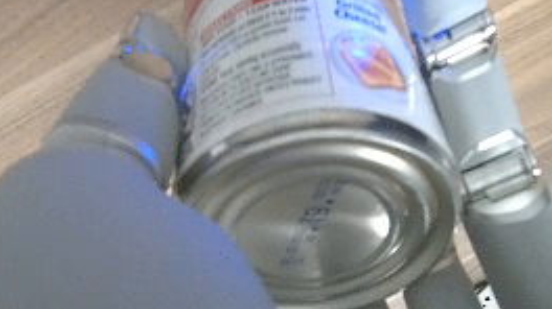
Of the point at (548,9) and the point at (51,44), the camera is farther from the point at (548,9).
In this photo, of the point at (90,17) and the point at (500,30), the one closer to the camera is the point at (90,17).
In camera coordinates, the point at (1,63) has a depth of 0.230 metres.
A straight line from the point at (1,63) to the point at (90,17) would be 0.048 metres long.
The distance from the point at (548,9) to the point at (500,30) is 0.039 metres.
